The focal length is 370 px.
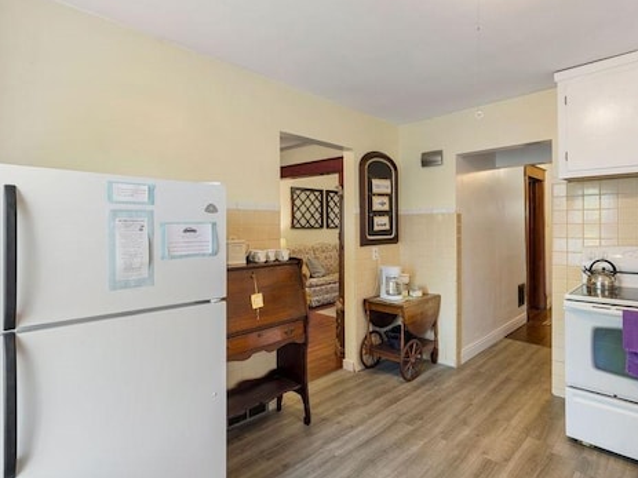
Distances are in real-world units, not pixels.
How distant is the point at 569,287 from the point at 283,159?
357 centimetres

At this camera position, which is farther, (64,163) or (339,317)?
(339,317)

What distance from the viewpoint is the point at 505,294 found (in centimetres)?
409

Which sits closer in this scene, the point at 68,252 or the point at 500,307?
the point at 68,252

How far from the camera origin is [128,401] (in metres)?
1.42

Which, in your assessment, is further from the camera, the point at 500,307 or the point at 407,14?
the point at 500,307

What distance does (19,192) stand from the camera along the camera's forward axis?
122cm

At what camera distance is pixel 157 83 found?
84.1 inches

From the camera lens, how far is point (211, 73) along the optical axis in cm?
233

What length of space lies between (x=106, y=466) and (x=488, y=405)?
2.33 meters

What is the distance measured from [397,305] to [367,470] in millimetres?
1330

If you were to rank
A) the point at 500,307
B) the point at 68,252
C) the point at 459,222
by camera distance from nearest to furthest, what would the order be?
the point at 68,252, the point at 459,222, the point at 500,307

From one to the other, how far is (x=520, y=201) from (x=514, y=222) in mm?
356

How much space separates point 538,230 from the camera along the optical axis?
5060mm

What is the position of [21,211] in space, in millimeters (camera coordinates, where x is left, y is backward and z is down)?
(884, -1223, -87)

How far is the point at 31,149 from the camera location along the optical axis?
70.6 inches

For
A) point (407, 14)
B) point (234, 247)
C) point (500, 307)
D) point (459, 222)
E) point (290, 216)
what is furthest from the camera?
point (290, 216)

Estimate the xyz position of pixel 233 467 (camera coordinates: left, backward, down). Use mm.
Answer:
(450, -2141, 1253)

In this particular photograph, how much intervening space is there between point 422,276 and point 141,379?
268 cm

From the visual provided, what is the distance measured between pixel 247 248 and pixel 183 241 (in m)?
0.88

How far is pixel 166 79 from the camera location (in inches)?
85.1

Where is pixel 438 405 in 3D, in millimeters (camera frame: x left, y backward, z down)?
(-893, -2642, 1220)

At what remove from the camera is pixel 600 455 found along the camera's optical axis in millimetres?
1940
